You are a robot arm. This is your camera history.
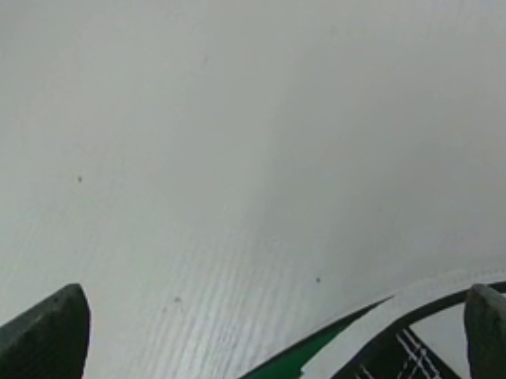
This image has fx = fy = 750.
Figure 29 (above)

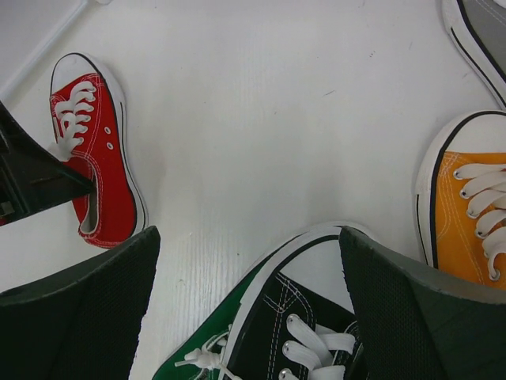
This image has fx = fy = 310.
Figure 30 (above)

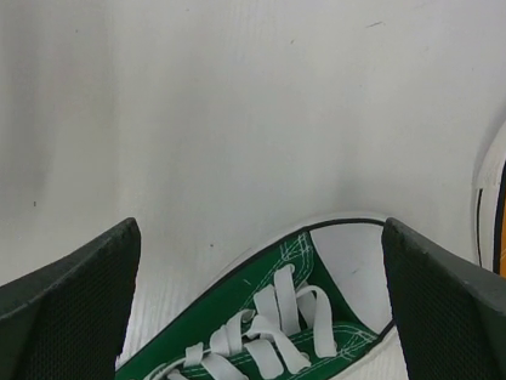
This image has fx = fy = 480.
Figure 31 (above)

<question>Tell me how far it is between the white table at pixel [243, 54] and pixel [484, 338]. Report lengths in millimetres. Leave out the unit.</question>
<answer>302</answer>
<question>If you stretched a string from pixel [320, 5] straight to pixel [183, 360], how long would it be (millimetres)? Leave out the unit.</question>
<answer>263</answer>
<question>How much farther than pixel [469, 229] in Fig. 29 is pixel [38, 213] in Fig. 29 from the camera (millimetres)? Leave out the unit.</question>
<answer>62</answer>
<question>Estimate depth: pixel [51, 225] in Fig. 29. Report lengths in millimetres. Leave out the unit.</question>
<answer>379</answer>
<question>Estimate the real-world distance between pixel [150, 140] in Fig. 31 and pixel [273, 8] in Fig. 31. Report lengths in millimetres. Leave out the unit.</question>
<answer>136</answer>
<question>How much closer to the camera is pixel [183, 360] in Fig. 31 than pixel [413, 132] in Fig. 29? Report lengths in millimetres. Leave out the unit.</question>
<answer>90</answer>
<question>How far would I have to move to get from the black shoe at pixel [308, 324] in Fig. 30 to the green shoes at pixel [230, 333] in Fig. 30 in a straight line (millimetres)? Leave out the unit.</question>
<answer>60</answer>
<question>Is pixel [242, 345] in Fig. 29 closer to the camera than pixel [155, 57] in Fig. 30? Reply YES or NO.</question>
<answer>YES</answer>
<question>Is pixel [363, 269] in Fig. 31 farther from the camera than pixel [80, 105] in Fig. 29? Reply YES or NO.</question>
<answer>NO</answer>
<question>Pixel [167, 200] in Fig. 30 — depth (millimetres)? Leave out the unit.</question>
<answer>349</answer>
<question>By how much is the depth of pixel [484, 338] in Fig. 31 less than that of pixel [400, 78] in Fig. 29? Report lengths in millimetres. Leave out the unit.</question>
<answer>269</answer>
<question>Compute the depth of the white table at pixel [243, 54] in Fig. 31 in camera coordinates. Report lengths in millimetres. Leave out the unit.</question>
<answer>350</answer>
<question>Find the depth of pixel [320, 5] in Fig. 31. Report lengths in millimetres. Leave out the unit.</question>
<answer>350</answer>
